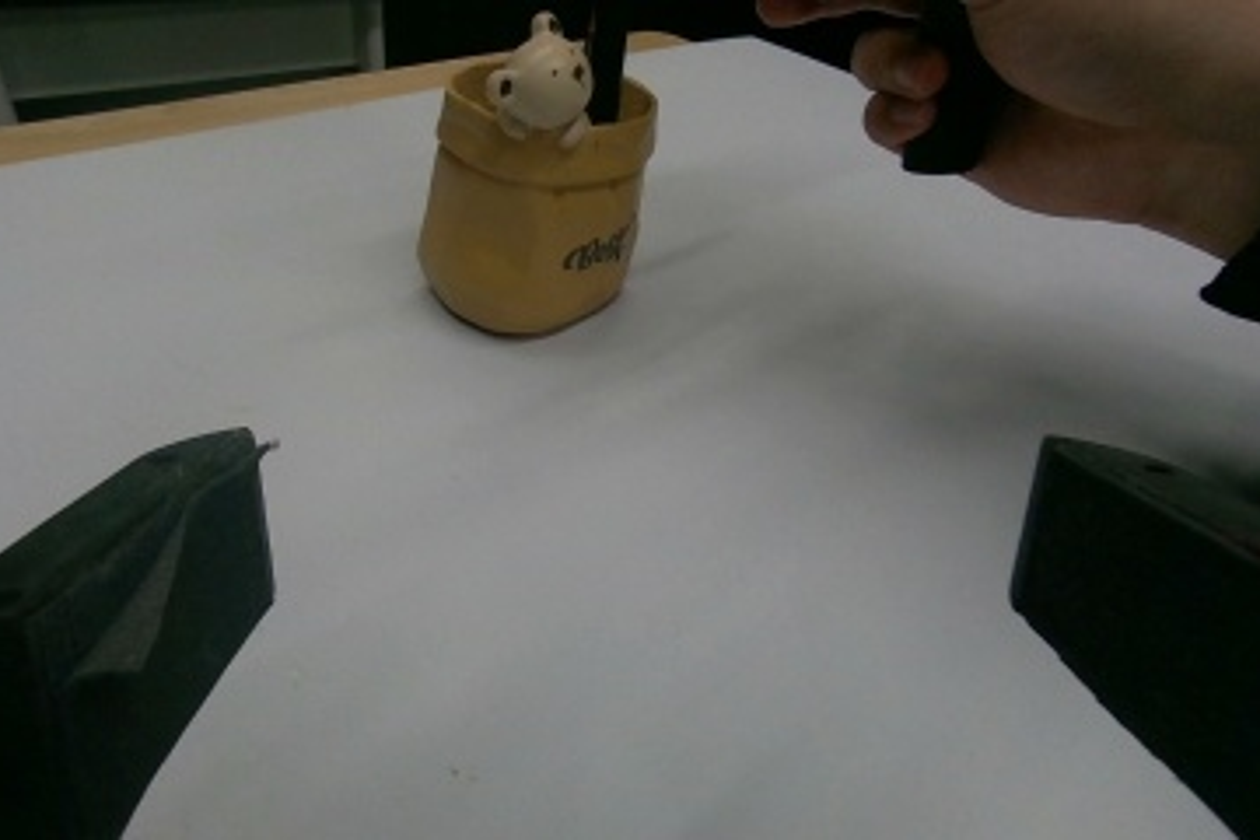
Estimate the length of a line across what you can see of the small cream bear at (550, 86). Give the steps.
Physical size ≈ 3.2 cm
Edges: (514, 134), (582, 45)
Size in the image = √((582 − 514)² + (134 − 45)²) = 112 px
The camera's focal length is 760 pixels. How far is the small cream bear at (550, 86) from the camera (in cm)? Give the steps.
Distance from the camera = focal length × physical size / size in the image = 760 × 3.2 / 112 = 21.7 cm
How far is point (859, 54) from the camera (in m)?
0.251
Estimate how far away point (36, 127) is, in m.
0.414
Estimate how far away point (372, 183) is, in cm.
36.6
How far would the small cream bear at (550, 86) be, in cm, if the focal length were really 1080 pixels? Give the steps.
Distance from the camera = focal length × physical size / size in the image = 1080 × 3.2 / 112 = 30.9 cm
